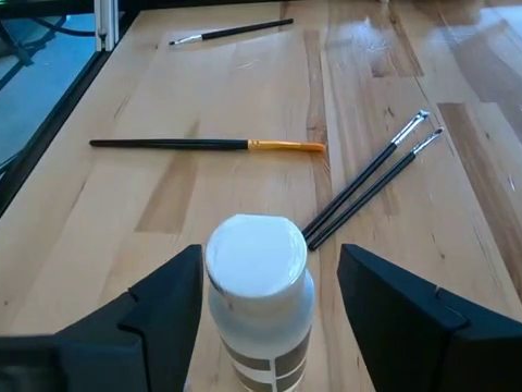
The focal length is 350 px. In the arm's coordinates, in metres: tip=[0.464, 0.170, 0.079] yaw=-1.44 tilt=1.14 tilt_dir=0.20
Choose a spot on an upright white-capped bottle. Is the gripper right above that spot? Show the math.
Upright white-capped bottle: pixel (256, 289)
Spot straight below the gripper: (277, 255)
Error right in the image ≈ -0.005 m
Error up in the image ≈ -0.020 m
Image right, in the arm's axes = (cos(yaw), sin(yaw)) = (cos(-1.44), sin(-1.44)) = (0.130, -0.991)
Image up, in the arm's axes = (-sin(yaw), cos(yaw)) = (0.991, 0.130)
Move = error right × image right + error up × image up = -0.005 × (0.130, -0.991) + (-0.020) × (0.991, 0.130) = (-0.020, 0.002) m
New position = tip + move = (0.464, 0.170) + (-0.020, 0.002) = (0.444, 0.172) m
Length of the move = √((-0.020)² + 0.002²) = 0.02010 m
Lined up (within 0.02 m)? 0.02010 ≥ 0.02, so no
